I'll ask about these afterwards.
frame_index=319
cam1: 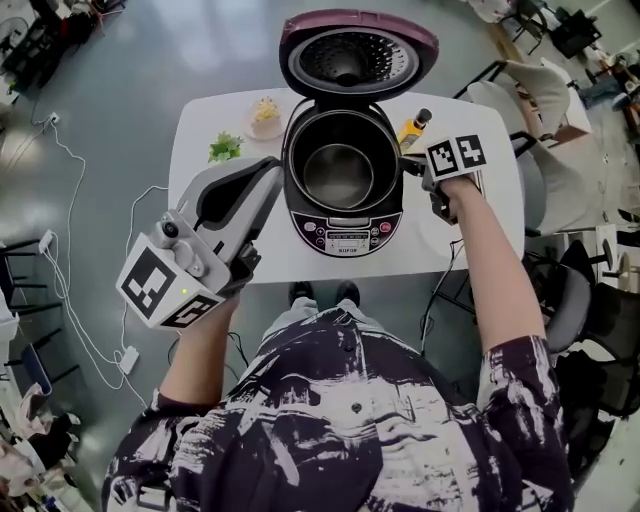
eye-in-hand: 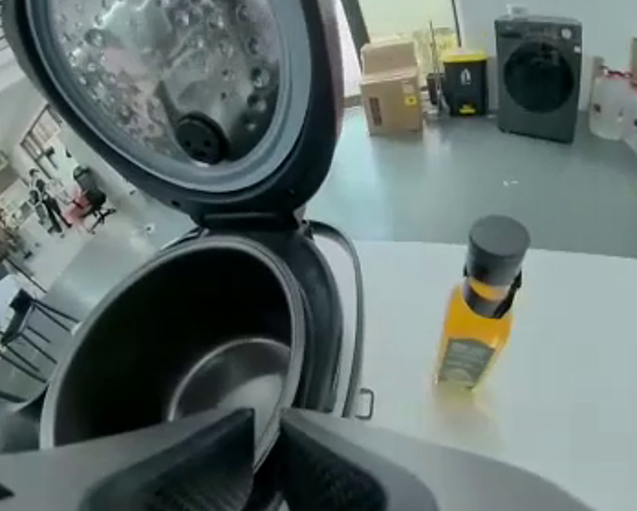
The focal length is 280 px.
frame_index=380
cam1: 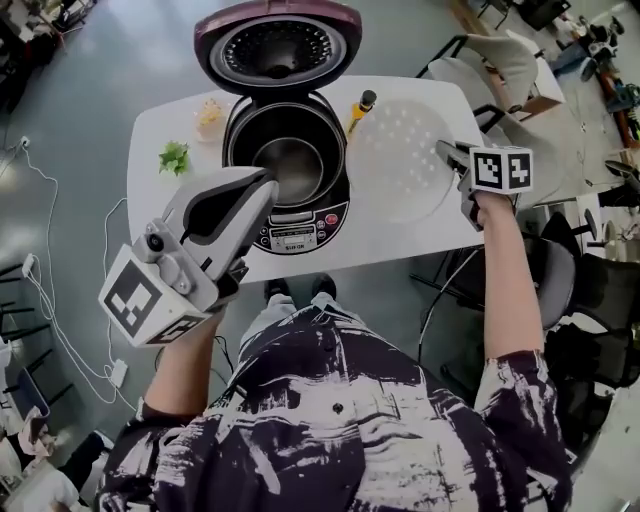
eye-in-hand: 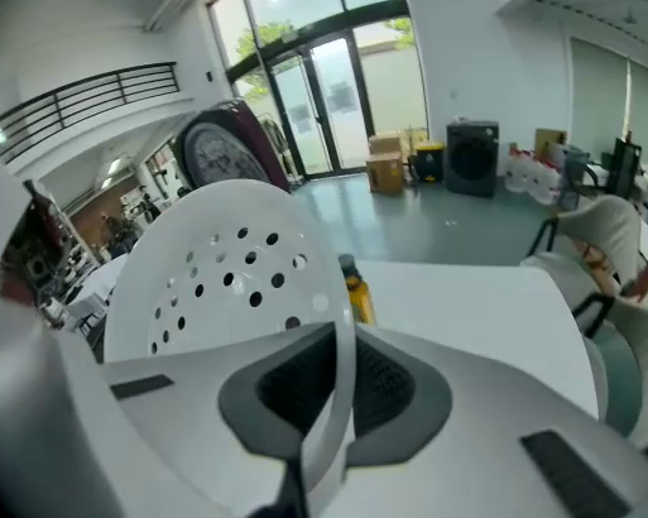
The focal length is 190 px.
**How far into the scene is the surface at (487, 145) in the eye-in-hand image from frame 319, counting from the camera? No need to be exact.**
Estimated at 1.9 metres.

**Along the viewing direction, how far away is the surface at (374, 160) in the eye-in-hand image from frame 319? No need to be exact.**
The surface at (374, 160) in the eye-in-hand image from frame 319 sits about 2.2 metres away.

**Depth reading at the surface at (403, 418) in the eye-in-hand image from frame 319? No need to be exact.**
The surface at (403, 418) in the eye-in-hand image from frame 319 sits about 0.3 metres away.

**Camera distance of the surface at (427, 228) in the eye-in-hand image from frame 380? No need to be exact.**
Somewhere near 1.7 metres.

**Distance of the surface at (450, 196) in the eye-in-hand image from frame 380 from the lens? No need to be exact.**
1.9 metres.

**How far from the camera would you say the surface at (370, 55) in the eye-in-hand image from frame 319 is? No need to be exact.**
The surface at (370, 55) in the eye-in-hand image from frame 319 sits about 2.3 metres away.

